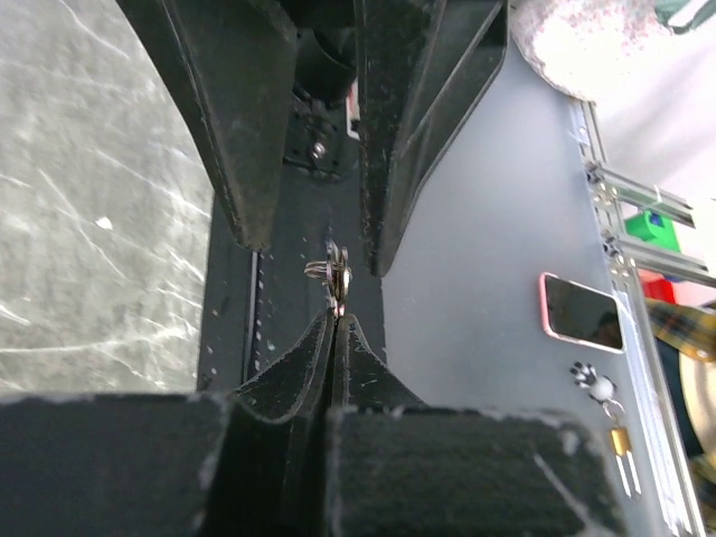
- closer to camera (the surface at x=161, y=99 vs the surface at x=29, y=336): the surface at x=29, y=336
- depth of the surface at x=86, y=83: 33 centimeters
- viewer distance to the surface at x=638, y=197: 71 centimeters
- depth reading for the surface at x=691, y=219: 78 centimeters
- nearer the camera, the surface at x=405, y=350 or the surface at x=427, y=72: the surface at x=427, y=72
- the surface at x=161, y=99 to the surface at x=405, y=350 dist: 30 centimeters
